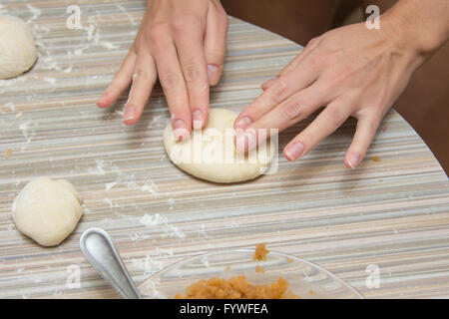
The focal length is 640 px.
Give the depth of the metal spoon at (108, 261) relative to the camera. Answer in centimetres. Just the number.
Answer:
48.9
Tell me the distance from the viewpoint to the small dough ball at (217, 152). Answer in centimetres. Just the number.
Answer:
55.7
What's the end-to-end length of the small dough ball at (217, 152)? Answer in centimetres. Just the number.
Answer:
9.5
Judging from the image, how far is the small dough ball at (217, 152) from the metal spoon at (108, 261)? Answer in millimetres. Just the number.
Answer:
136
